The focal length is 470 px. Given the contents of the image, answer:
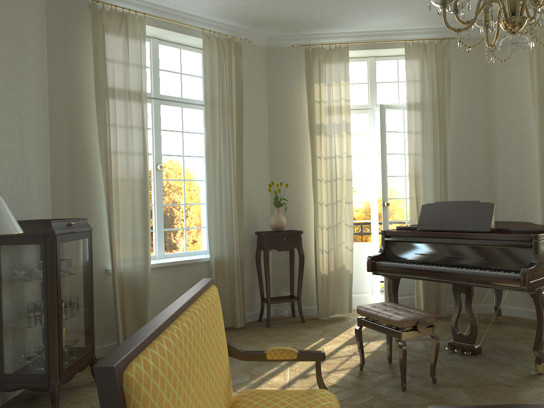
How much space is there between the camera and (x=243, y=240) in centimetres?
558

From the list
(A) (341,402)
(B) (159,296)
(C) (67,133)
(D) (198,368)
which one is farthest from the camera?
(B) (159,296)

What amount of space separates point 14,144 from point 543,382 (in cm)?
462

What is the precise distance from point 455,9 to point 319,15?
3.31 meters

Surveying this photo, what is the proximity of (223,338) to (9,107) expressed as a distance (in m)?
2.80

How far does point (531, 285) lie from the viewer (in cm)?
362

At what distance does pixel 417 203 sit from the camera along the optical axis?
5.74m

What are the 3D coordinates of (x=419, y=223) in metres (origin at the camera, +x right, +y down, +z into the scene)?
(1.45, 0.20, 4.62)

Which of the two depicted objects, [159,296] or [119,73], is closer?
[119,73]

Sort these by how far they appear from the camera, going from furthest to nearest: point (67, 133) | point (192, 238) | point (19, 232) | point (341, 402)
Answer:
1. point (192, 238)
2. point (67, 133)
3. point (341, 402)
4. point (19, 232)

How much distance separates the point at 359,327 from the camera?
159 inches

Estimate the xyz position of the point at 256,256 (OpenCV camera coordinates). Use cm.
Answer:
(-19, 65, 581)

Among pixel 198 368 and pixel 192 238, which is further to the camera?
pixel 192 238

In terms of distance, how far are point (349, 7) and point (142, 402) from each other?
16.3 feet

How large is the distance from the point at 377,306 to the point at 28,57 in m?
3.68

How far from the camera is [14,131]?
151 inches

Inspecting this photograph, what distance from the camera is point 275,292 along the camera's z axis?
613 cm

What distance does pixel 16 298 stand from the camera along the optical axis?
336 centimetres

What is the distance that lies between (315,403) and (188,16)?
14.8 ft

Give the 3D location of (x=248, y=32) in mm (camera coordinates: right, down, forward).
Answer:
(-292, -2119, 5827)

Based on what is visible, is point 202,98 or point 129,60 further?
point 202,98

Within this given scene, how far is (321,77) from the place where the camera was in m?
5.91

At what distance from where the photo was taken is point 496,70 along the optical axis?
5.86 m
